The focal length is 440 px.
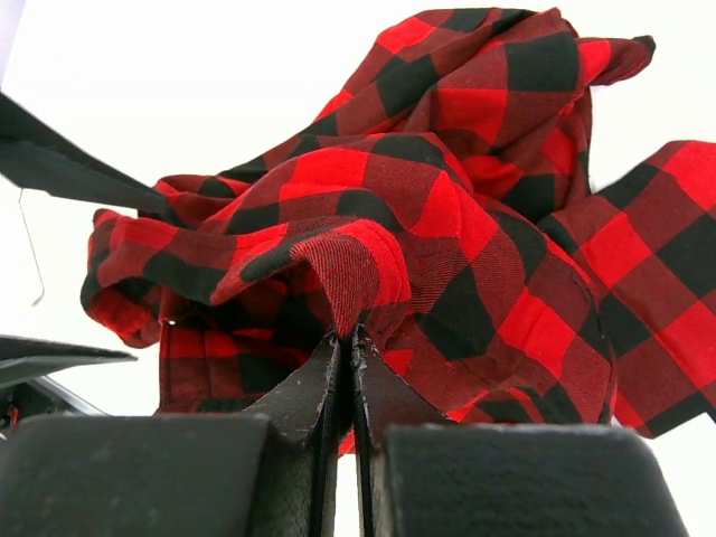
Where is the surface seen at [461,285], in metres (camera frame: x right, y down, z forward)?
(0.050, 0.006, 0.210)

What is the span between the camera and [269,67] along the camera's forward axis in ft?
1.40

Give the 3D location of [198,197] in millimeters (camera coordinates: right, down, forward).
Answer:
(-103, -49, 284)

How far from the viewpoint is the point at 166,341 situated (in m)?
0.21

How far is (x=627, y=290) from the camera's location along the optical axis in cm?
27.0

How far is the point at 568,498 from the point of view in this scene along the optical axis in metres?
0.03

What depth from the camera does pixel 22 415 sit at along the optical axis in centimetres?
49.9

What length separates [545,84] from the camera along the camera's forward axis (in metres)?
0.25

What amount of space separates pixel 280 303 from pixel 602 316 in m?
0.20

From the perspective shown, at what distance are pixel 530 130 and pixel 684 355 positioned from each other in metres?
0.16

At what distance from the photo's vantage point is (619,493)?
3.1 centimetres

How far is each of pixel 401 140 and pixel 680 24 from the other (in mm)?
221

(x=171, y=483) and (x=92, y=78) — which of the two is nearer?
(x=171, y=483)

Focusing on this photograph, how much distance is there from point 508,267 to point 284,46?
0.33 meters

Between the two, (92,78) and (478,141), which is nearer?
(478,141)

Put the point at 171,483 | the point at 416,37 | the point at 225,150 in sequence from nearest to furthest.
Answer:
the point at 171,483
the point at 416,37
the point at 225,150

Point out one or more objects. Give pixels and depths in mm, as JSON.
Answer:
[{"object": "shirt", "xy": [448, 224], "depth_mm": 205}]

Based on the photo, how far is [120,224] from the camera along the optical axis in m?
0.23
